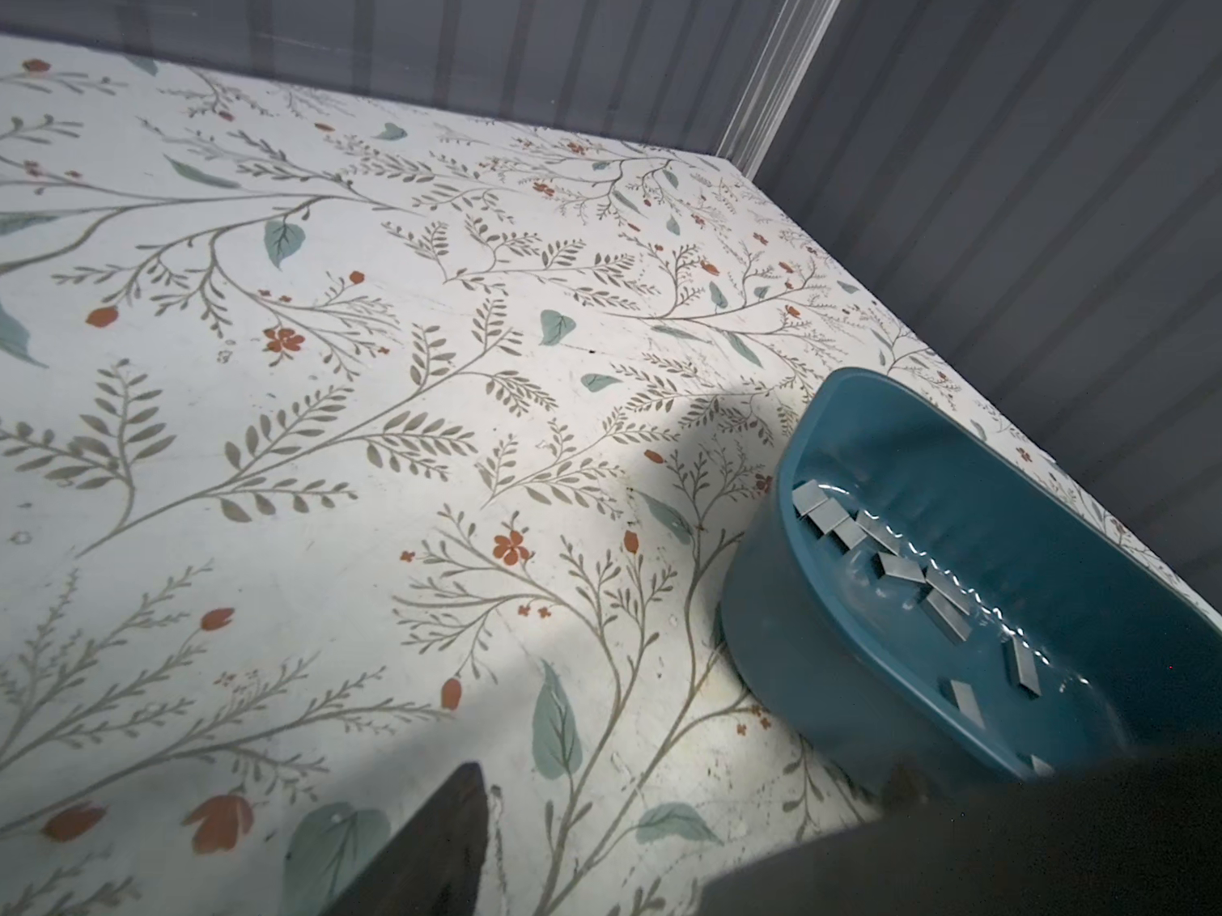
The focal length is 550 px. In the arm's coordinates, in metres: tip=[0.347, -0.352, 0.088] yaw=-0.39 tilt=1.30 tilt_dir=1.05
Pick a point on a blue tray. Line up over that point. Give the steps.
Blue tray: at (854, 663)
Going straight down, the gripper lands at: (564, 893)
Error right in the image ≈ 0.061 m
Error up in the image ≈ 0.044 m
Image right, in the arm's axes = (cos(yaw), sin(yaw)) = (cos(-0.39), sin(-0.39)) = (0.925, -0.380)
Image up, in the arm's axes = (-sin(yaw), cos(yaw)) = (0.380, 0.925)
Move = error right · image right + error up · image up = 0.061 · (0.925, -0.380) + 0.044 · (0.380, 0.925) = (0.073, 0.018) m
Target = tip + move = (0.347, -0.352) + (0.073, 0.018) = (0.420, -0.334) m
Distance to move = √(0.073² + 0.018²) = 0.075 m
Already lined up (within 0.02 m)? 0.075 ≥ 0.02, so no
